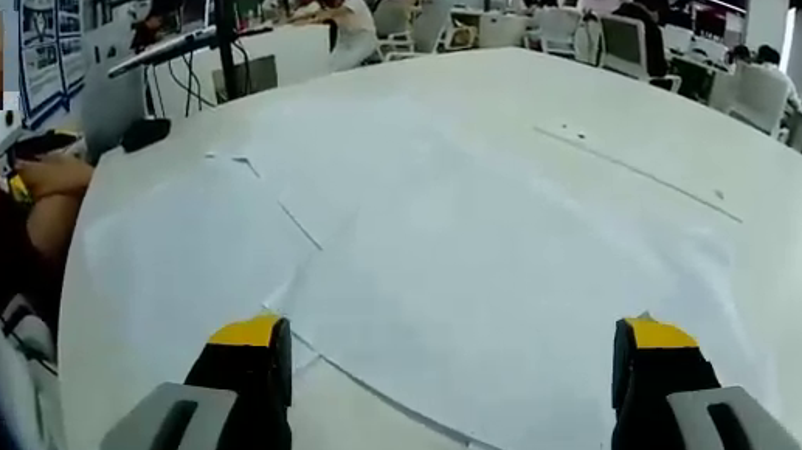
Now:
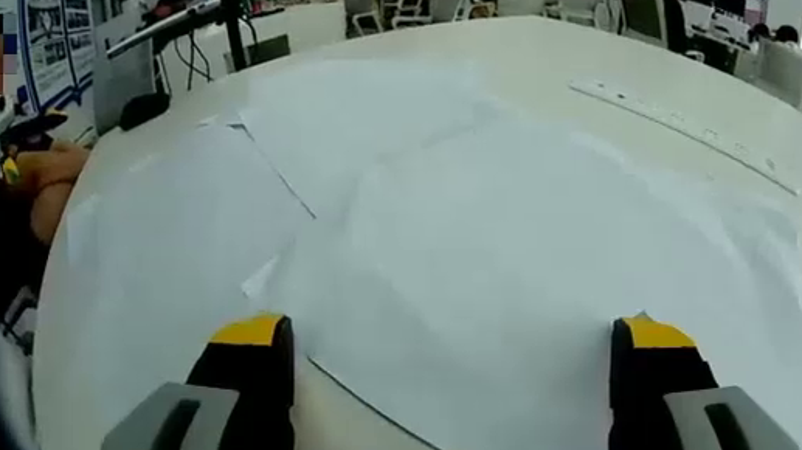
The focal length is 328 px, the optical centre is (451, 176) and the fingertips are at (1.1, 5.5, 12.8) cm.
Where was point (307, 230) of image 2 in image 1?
[313, 258]
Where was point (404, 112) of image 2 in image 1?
[389, 154]
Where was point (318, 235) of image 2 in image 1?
[322, 262]
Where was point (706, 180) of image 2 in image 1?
[650, 215]
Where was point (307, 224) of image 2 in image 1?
[313, 254]
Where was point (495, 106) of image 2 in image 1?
[468, 147]
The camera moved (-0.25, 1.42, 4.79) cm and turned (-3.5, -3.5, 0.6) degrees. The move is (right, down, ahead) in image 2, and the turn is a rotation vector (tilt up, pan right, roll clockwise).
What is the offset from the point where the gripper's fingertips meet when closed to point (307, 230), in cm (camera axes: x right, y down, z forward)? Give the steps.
In image 1: (313, 258)
Lens distortion: too large to triangulate
Depth by eye: about 16.1 cm
Right of the camera: about -7.7 cm
Down from the camera: about 2.9 cm
From the fingertips = (right, down, depth) - fingertips = (-7.7, 2.9, 16.1) - (1.1, 5.5, 12.8) = (-8.8, -2.6, 3.3) cm
Would the fingertips close on that exact spot? no
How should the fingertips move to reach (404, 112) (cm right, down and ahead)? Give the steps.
In image 1: (389, 154)
Lens distortion: small
With the camera's turn undone = (389, 154) rotated by (3.5, 3.5, -0.6) degrees = (409, 135)
Shift in y = 135 - 112 = 23 px
Pixels from centre = 135 - 176 = -41 px
Depth = (focal length * move down - pixels from centre * move ahead) / shift = (328 * 1.42 - (-41) * 4.79) / 23 = (465.76 - (-196.39)) / 23 = 662.15 / 23 = 28.8 cm
Right of the camera: about -4.3 cm
Down from the camera: about -5.8 cm
From the fingertips = (right, down, depth) - fingertips = (-4.3, -5.8, 28.8) - (1.1, 5.5, 12.8) = (-5.4, -11.3, 16.0) cm
Would the fingertips close on that exact spot? no
